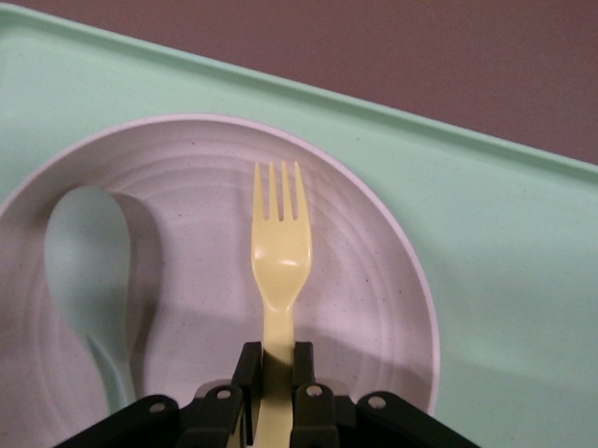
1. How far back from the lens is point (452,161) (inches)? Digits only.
6.6
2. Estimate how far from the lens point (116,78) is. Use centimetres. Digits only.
17.5
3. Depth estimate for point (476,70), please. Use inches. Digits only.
6.6
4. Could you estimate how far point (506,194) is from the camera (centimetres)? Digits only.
16.8
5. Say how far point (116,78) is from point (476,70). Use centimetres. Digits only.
16.6
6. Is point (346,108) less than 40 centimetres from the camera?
yes
